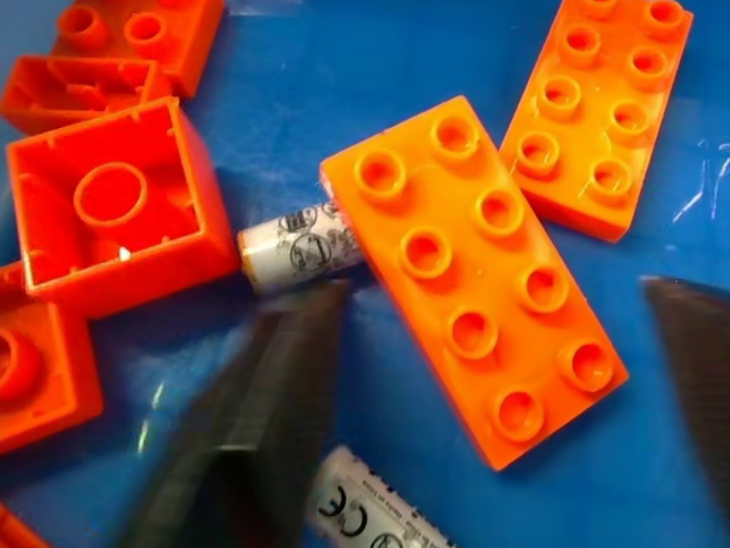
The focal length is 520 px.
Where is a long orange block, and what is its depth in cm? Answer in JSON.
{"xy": [474, 276], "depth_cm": 9.6}
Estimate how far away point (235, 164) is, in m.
0.120
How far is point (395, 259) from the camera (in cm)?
9.5
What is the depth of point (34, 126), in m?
0.108
